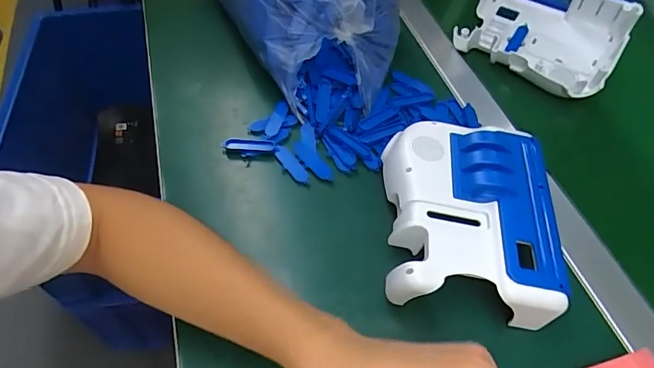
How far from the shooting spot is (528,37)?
0.569 meters

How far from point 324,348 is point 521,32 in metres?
0.492

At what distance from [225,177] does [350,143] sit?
0.445ft

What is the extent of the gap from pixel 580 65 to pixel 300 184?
37.6 centimetres

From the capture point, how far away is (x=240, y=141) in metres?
0.482

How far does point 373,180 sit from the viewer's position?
0.456m

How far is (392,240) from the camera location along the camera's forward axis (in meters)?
0.391

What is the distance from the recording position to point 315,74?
1.677ft

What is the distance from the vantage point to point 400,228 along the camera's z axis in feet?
1.239

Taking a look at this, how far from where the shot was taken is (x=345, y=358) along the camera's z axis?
25.0 cm

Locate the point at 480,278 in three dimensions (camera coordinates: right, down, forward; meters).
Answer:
(0.117, 0.072, 0.347)

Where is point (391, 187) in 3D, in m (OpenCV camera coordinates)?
(0.058, 0.003, 0.413)

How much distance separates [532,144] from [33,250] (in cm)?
40.4

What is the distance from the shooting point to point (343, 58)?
0.503 m

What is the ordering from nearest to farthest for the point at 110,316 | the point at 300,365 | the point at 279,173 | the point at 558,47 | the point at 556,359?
1. the point at 300,365
2. the point at 556,359
3. the point at 279,173
4. the point at 558,47
5. the point at 110,316

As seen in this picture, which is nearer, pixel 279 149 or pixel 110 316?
pixel 279 149

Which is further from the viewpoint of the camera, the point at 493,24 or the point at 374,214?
the point at 493,24

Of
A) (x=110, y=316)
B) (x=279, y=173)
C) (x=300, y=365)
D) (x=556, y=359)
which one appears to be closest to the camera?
(x=300, y=365)

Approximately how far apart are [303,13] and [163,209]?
0.254 meters

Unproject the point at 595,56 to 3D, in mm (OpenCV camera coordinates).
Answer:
(324, -153, 549)

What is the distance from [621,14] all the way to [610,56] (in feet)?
0.155

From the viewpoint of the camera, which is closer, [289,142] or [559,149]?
[289,142]

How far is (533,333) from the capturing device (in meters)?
0.374
